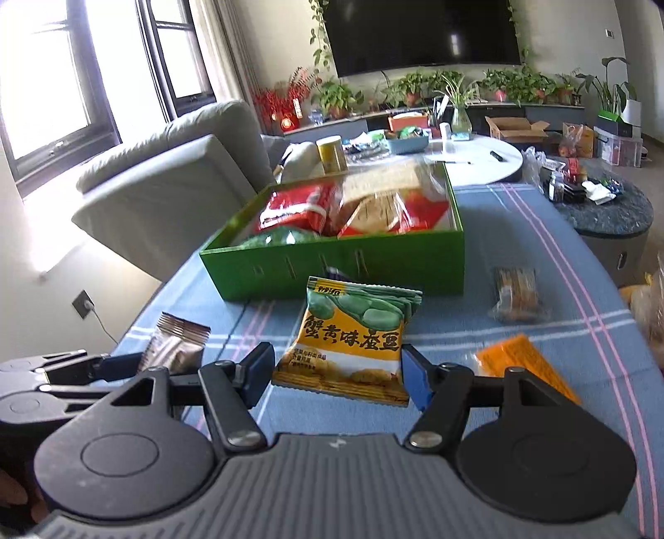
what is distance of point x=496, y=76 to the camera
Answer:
about 179.8 cm
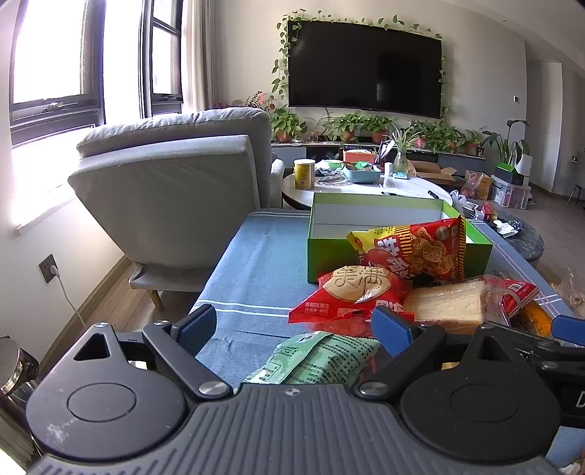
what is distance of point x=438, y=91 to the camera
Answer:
about 213.8 cm
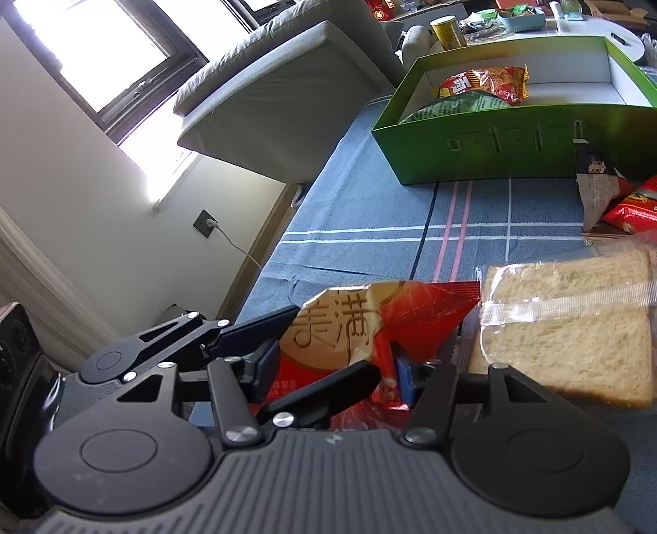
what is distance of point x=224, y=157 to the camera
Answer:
about 78.3 cm
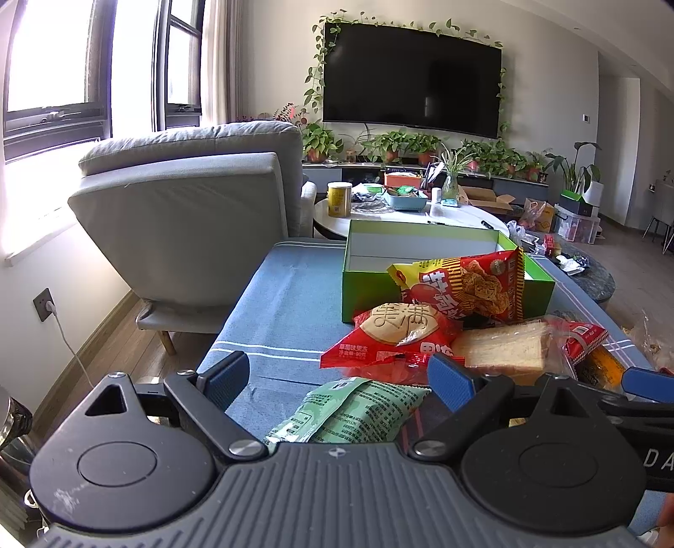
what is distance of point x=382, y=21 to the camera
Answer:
about 186.9 cm
